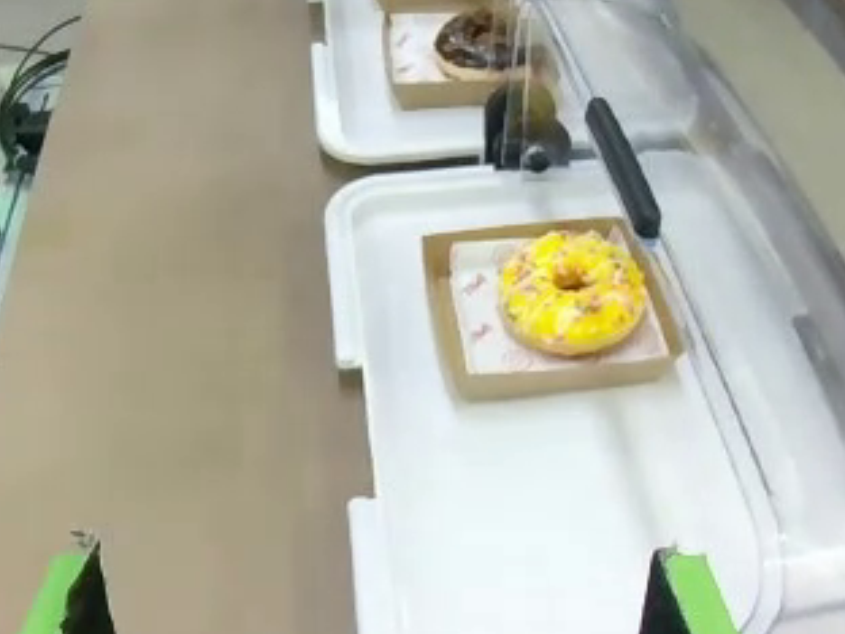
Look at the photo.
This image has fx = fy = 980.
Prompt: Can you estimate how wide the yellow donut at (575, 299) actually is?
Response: 9.1 centimetres.

